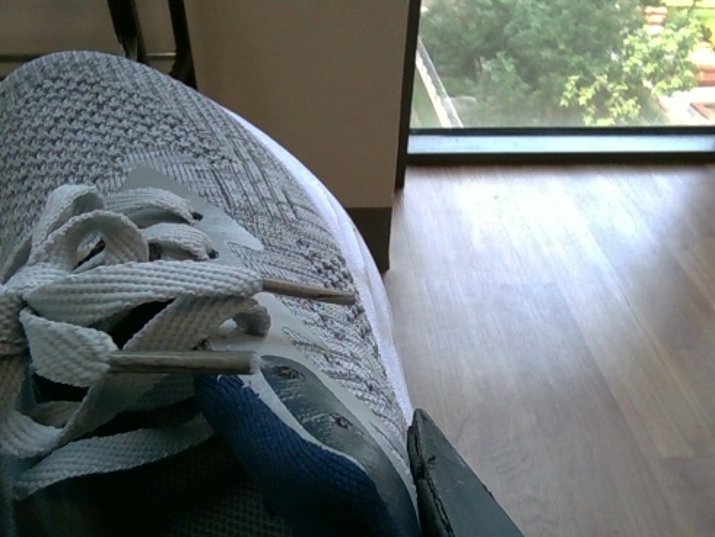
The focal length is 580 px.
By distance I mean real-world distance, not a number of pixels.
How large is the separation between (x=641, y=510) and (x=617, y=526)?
1.45 inches

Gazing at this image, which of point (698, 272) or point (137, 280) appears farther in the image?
point (698, 272)

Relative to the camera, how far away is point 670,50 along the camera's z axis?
1254 millimetres

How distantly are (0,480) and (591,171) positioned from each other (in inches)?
49.33

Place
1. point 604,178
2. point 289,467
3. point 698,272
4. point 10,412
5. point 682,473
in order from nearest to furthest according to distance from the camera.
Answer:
point 289,467 < point 10,412 < point 682,473 < point 698,272 < point 604,178

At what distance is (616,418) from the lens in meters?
0.697

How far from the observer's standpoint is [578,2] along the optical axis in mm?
1177

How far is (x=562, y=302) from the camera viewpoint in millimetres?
853

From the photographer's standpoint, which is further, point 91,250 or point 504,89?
point 504,89

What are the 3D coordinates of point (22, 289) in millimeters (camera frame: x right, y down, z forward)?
(-46, 3, 78)

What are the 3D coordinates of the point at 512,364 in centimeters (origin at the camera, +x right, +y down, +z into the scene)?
(20.3, 12.6, 75.7)

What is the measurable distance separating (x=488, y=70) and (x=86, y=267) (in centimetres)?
127.2

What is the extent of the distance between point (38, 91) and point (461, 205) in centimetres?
95.0

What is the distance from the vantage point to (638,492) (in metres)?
0.622

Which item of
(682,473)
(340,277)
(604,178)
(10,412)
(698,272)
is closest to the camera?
(10,412)

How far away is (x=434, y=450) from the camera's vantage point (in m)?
0.085

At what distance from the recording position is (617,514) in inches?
23.66

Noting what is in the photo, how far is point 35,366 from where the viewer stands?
0.075 meters

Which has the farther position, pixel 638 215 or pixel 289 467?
pixel 638 215

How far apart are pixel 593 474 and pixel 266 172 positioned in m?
0.621

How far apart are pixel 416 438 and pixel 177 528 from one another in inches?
1.66

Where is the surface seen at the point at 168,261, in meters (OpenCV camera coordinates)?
(-0.026, -0.001, 0.080)

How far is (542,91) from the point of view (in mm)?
1284
